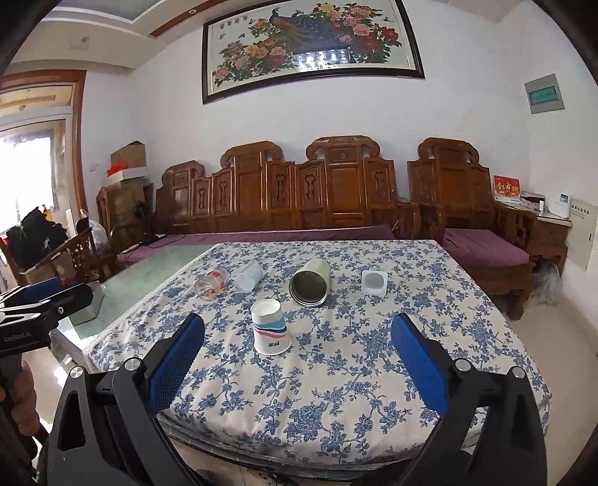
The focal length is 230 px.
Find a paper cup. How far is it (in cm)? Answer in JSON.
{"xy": [273, 340], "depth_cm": 38.4}
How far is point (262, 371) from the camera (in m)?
0.353
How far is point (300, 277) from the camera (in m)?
0.535
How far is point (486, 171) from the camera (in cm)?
122.5
